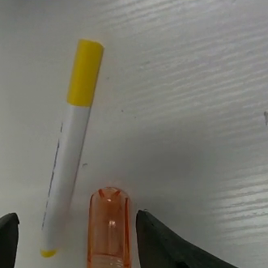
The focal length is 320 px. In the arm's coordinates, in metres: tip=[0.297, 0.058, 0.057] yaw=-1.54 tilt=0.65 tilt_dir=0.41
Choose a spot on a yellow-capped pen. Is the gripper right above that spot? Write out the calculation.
Yellow-capped pen: at (69, 147)
Spot straight below the gripper: (94, 197)
Offset right in the image ≈ -0.014 m
Offset up in the image ≈ 0.027 m
Image right, in the arm's axes = (cos(yaw), sin(yaw)) = (cos(-1.54), sin(-1.54)) = (0.031, -1.000)
Image up, in the arm's axes = (-sin(yaw), cos(yaw)) = (1.000, 0.031)
Move = offset right × image right + offset up × image up = -0.014 × (0.031, -1.000) + 0.027 × (1.000, 0.031) = (0.027, 0.015) m
Goal = tip + move = (0.297, 0.058) + (0.027, 0.015) = (0.324, 0.073) m
Distance to move = √(0.027² + 0.015²) = 0.031 m
Lined up (within 0.02 m)? 0.031 ≥ 0.02, so no
